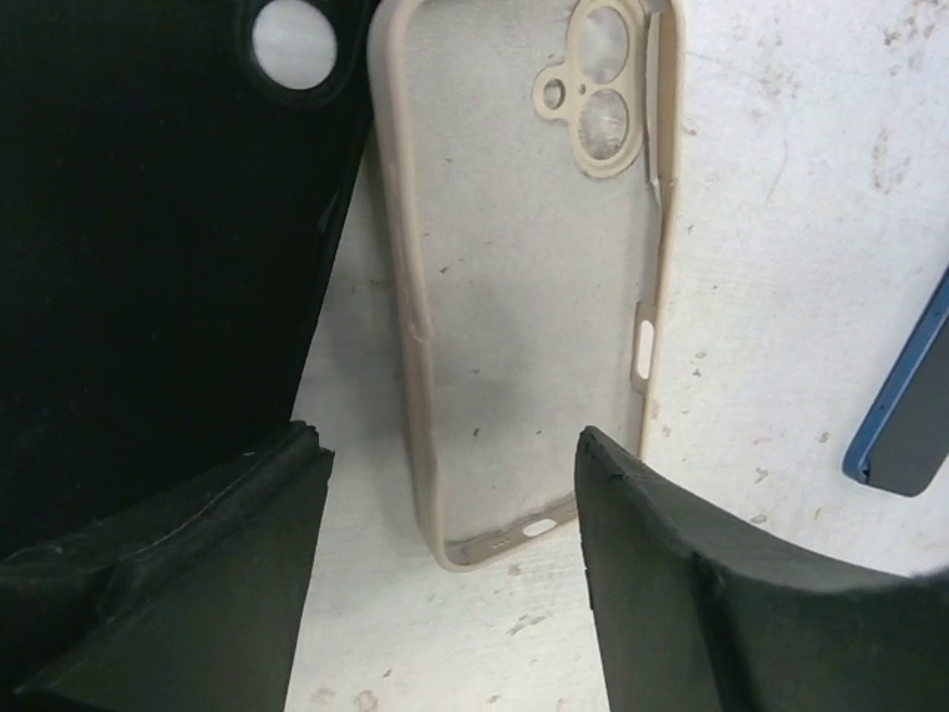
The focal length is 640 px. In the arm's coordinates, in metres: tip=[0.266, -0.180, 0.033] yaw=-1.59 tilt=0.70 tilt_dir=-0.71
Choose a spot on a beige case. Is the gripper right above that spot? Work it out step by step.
Beige case: pixel (524, 206)
Where the gripper would land: (404, 397)
Error right in the picture ≈ 0.034 m
Error up in the picture ≈ 0.048 m
Picture right, in the arm's axes = (cos(yaw), sin(yaw)) = (cos(-1.59), sin(-1.59)) = (-0.019, -1.000)
Picture up, in the arm's axes = (-sin(yaw), cos(yaw)) = (1.000, -0.019)
Move = error right · picture right + error up · picture up = 0.034 · (-0.019, -1.000) + 0.048 · (1.000, -0.019) = (0.047, -0.035) m
New position = tip + move = (0.266, -0.180) + (0.047, -0.035) = (0.313, -0.215) m
Length of the move = √(0.047² + (-0.035)²) = 0.059 m
Lined up (within 0.02 m)? 0.059 ≥ 0.02, so no
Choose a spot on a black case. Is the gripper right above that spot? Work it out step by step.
Black case: pixel (110, 184)
Where the gripper would land: (404, 397)
Error right in the picture ≈ -0.060 m
Error up in the picture ≈ 0.058 m
Picture right, in the arm's axes = (cos(yaw), sin(yaw)) = (cos(-1.59), sin(-1.59)) = (-0.019, -1.000)
Picture up, in the arm's axes = (-sin(yaw), cos(yaw)) = (1.000, -0.019)
Move = error right · picture right + error up · picture up = -0.060 · (-0.019, -1.000) + 0.058 · (1.000, -0.019) = (0.059, 0.059) m
New position = tip + move = (0.266, -0.180) + (0.059, 0.059) = (0.325, -0.121) m
Length of the move = √(0.059² + 0.059²) = 0.083 m
Lined up (within 0.02 m)? 0.083 ≥ 0.02, so no
